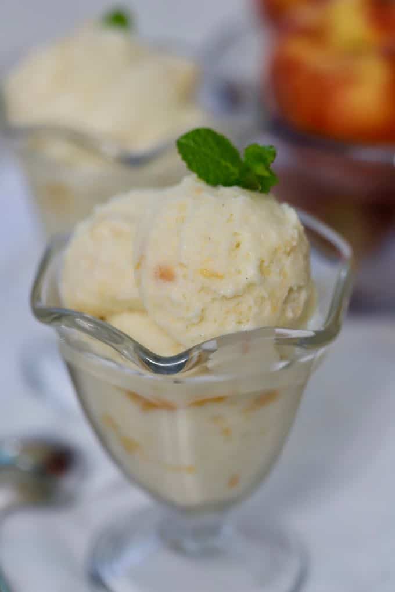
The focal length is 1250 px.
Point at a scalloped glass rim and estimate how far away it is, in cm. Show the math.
Position in the image: (208, 345)
Edges: (42, 321), (347, 302)
Span in pixels = sqrt((347 - 42)**2 + (321 - 302)**2) = 306 px
Actual span ~ 8.7 cm
Depth = focal length * actual span / span in pixels = 1250 * 8.7 / 306 = 35.5 cm
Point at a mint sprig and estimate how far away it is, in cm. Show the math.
Position in the image: (227, 160)
Edges: (176, 143), (277, 179)
Span in pixels = sqrt((277 - 176)**2 + (179 - 143)**2) = 107 px
Actual span ~ 3.2 cm
Depth = focal length * actual span / span in pixels = 1250 * 3.2 / 107 = 37.4 cm
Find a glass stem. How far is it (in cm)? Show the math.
Position in the image: (195, 532)
Edges: (160, 530), (229, 534)
Span in pixels = sqrt((229 - 160)**2 + (534 - 530)**2) = 69 px
Actual span ~ 2.4 cm
Depth = focal length * actual span / span in pixels = 1250 * 2.4 / 69 = 43.5 cm
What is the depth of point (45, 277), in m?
0.40
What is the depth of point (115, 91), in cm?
52.8
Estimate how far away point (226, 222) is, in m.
0.36
